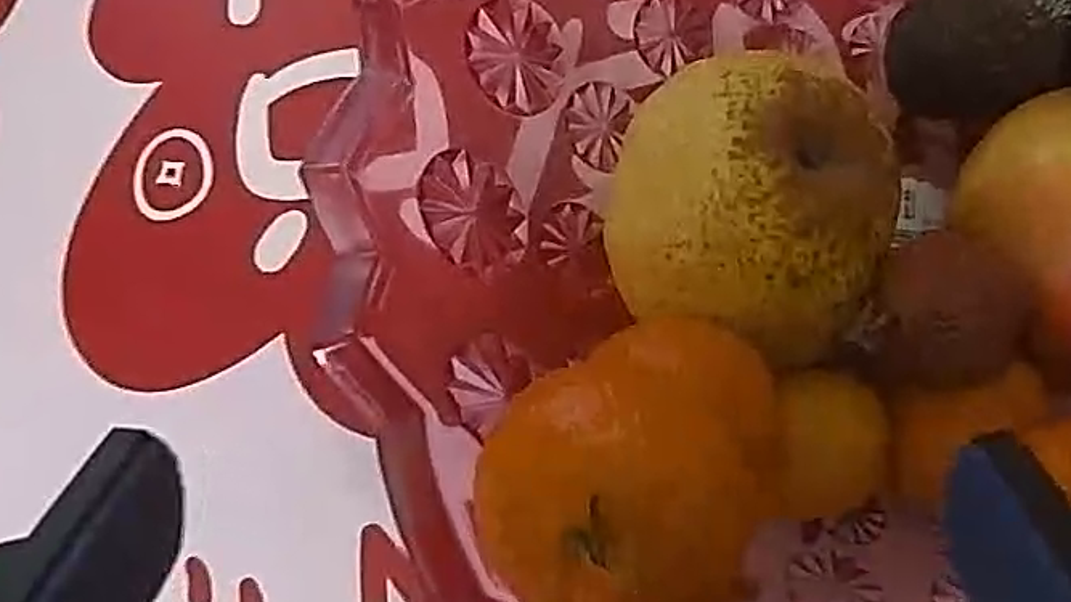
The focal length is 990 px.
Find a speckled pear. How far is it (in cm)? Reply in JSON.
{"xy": [752, 193], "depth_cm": 18.5}
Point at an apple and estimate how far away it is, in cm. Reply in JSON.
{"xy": [1057, 209], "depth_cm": 18.9}
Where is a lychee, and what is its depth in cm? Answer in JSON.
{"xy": [944, 313], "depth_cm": 18.5}
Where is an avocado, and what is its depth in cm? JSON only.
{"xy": [993, 16], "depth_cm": 22.2}
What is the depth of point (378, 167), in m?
0.193
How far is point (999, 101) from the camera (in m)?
0.229
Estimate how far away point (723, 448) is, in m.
0.146
